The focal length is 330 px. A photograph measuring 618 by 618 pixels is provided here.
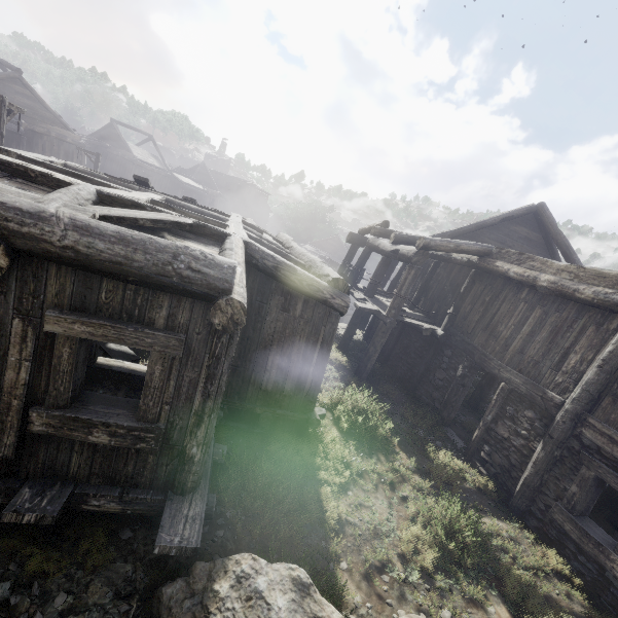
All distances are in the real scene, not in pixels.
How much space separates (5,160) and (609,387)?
10.8 metres

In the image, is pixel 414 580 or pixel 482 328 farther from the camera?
pixel 482 328

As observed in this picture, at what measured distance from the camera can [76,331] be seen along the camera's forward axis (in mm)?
3343

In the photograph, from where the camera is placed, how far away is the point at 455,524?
5.73 meters

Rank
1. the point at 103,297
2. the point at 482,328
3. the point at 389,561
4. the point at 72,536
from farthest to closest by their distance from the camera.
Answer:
1. the point at 482,328
2. the point at 389,561
3. the point at 72,536
4. the point at 103,297

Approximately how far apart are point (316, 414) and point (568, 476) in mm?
5135

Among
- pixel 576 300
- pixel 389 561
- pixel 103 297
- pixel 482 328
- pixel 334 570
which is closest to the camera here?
pixel 103 297

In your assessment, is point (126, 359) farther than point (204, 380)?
Yes

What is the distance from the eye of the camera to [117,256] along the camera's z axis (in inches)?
129

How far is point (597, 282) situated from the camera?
724cm

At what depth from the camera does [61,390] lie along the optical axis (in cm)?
354

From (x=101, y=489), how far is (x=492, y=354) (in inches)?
365

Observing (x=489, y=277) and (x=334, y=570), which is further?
(x=489, y=277)

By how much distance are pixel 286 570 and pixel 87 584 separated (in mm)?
2191

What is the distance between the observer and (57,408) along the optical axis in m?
3.56

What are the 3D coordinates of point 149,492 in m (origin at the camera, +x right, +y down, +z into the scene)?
(-2.00, 2.30, 4.07)

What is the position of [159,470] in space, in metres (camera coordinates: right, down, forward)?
(-1.86, 2.02, 4.05)

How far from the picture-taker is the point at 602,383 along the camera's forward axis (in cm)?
643

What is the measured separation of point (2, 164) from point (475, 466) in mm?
11102

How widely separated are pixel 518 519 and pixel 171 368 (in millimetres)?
7870

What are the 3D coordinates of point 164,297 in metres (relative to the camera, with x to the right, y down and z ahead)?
(-1.58, -0.12, 3.58)

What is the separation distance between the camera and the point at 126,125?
39024 mm

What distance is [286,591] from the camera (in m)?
3.01
